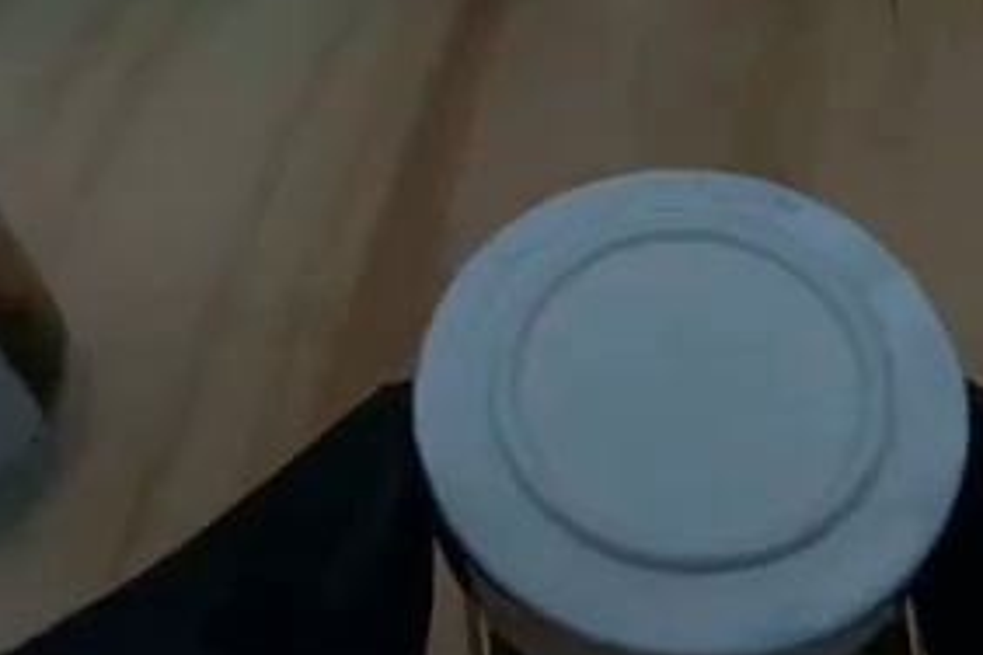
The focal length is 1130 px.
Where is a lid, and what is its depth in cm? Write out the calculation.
Location: (695, 412)
Opposite edges: (416, 388), (964, 443)
Apparent size = √((964 - 416)² + (443 - 388)²) = 551 px
Physical size ≈ 4.3 cm
Distance from the camera = focal length × physical size / apparent size = 1130 × 4.3 / 551 = 8.8 cm
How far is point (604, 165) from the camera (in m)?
0.259
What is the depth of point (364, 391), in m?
0.223
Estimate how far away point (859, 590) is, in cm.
8.1
